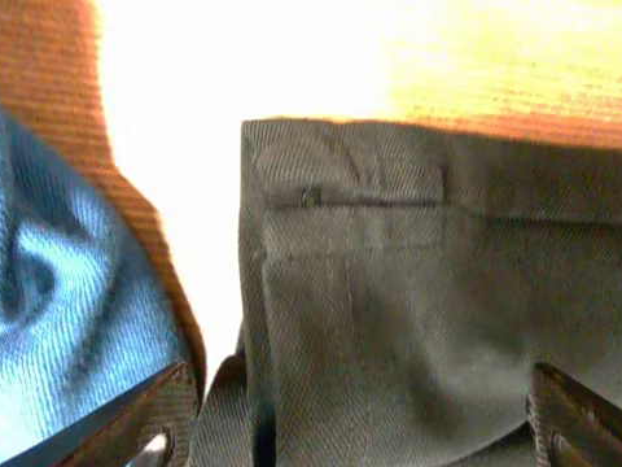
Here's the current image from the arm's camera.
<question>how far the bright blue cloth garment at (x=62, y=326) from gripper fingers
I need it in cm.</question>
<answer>6.6</answer>
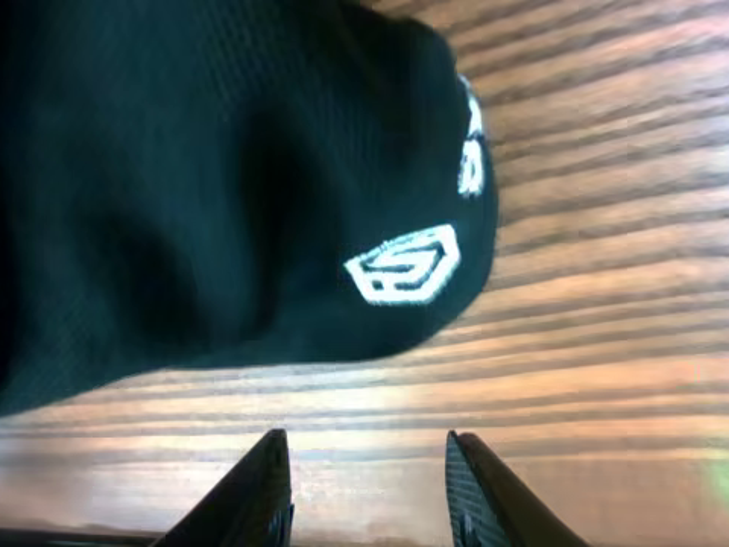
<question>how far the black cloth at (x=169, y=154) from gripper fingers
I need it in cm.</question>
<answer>7.0</answer>
